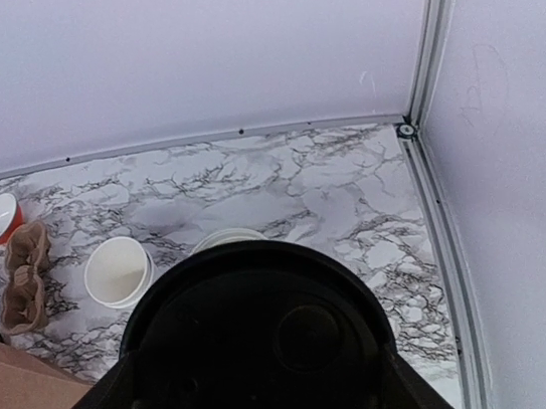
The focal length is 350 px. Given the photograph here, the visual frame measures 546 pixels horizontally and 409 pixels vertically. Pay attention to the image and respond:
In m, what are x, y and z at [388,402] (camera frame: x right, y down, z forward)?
(0.030, 0.050, 0.075)

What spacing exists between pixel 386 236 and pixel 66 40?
0.60 metres

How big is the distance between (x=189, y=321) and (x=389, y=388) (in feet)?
0.18

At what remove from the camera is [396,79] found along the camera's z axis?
0.57 m

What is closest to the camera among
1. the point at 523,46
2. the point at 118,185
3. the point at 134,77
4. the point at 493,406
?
the point at 523,46

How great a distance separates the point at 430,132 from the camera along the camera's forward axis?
1.948 ft

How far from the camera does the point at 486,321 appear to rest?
42.0cm

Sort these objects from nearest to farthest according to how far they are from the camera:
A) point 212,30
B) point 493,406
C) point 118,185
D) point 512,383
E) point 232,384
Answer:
point 232,384, point 512,383, point 493,406, point 212,30, point 118,185

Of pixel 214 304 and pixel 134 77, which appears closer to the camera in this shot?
pixel 214 304

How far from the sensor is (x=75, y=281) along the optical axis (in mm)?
512

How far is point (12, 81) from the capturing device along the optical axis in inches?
20.03

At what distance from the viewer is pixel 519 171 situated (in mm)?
335

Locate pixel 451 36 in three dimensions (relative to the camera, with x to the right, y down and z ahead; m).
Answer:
(0.275, -0.251, 0.438)

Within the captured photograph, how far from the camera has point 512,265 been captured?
0.36m

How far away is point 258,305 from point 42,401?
403mm

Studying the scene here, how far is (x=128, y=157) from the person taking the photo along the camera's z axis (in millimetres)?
653

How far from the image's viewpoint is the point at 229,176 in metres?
0.59

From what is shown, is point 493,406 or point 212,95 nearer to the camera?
point 493,406

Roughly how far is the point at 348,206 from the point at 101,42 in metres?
0.48

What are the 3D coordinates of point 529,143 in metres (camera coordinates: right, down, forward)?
(0.284, -0.065, 0.308)

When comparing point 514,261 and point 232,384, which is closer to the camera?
point 232,384

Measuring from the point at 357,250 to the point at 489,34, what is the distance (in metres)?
0.35

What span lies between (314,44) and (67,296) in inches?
22.93
